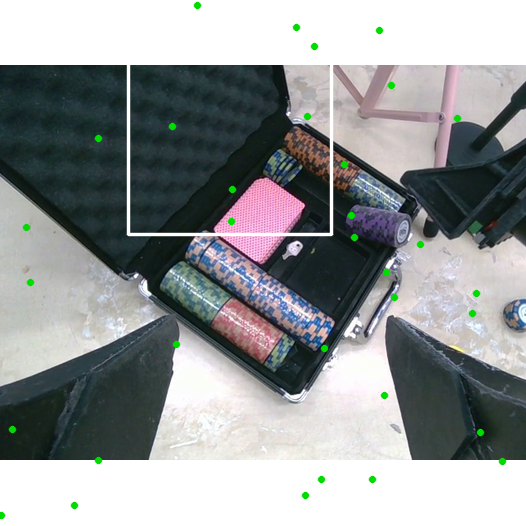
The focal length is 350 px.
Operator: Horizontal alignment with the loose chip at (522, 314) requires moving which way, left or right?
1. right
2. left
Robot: 1. right
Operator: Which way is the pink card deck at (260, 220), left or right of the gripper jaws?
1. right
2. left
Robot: 2. left
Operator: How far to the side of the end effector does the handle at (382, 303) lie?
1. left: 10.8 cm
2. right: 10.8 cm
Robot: 2. right: 10.8 cm
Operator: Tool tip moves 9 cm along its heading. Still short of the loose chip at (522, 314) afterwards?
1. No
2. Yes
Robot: 2. Yes
